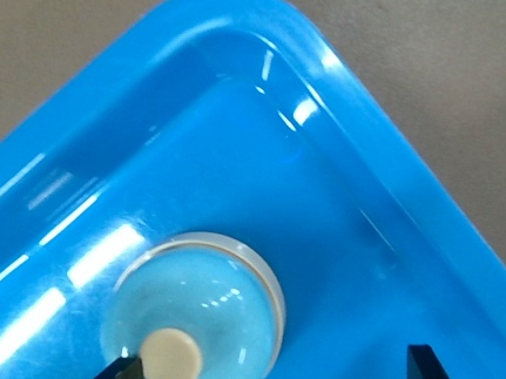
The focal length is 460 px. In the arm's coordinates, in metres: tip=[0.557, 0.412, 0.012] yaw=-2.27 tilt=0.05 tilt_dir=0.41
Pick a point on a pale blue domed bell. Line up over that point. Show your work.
Pale blue domed bell: at (196, 324)
Spot straight below the gripper: (273, 354)
Error right in the picture ≈ -0.022 m
Error up in the picture ≈ 0.019 m
Picture right, in the arm's axes = (cos(yaw), sin(yaw)) = (cos(-2.27), sin(-2.27)) = (-0.644, -0.765)
Picture up, in the arm's axes = (-sin(yaw), cos(yaw)) = (0.765, -0.644)
Move = error right · picture right + error up · picture up = -0.022 · (-0.644, -0.765) + 0.019 · (0.765, -0.644) = (0.029, 0.005) m
New position = tip + move = (0.557, 0.412) + (0.029, 0.005) = (0.586, 0.417) m
Distance to move = √(0.029² + 0.005²) = 0.029 m
Lined up already (within 0.02 m)? 0.029 ≥ 0.02, so no
